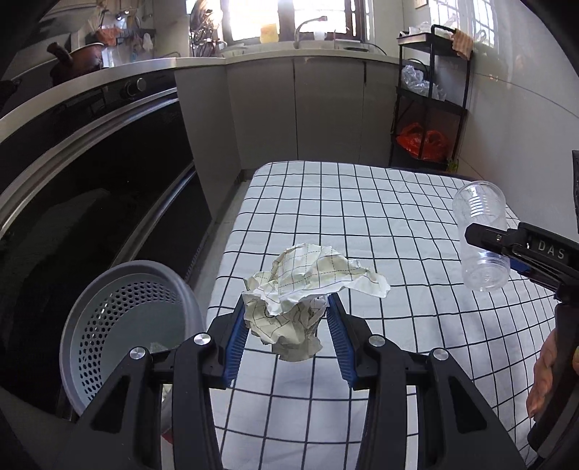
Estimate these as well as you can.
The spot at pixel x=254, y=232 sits 35.2 cm from the camera.
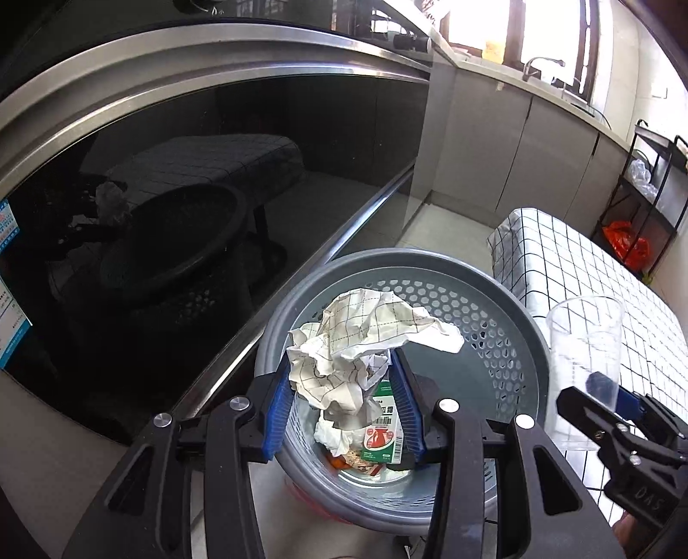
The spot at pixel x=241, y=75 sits 13.6 cm from the camera.
